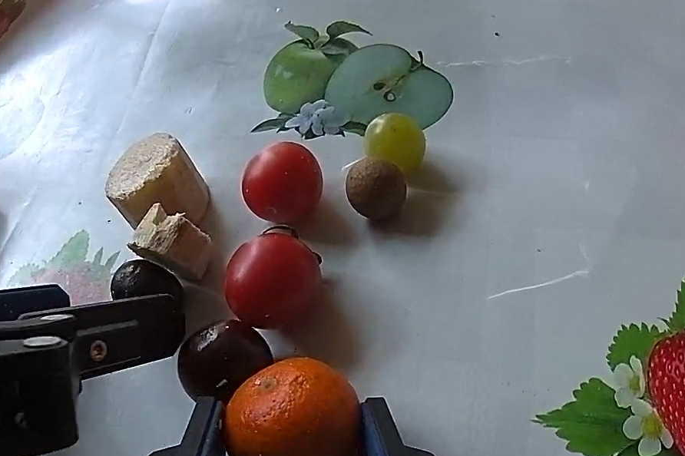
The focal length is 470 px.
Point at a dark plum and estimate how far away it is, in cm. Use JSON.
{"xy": [220, 356], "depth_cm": 13.2}
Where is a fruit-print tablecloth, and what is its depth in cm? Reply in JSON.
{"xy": [545, 237], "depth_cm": 14.3}
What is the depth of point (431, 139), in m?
0.179
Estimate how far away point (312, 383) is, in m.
0.109
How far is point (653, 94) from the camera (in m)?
0.156
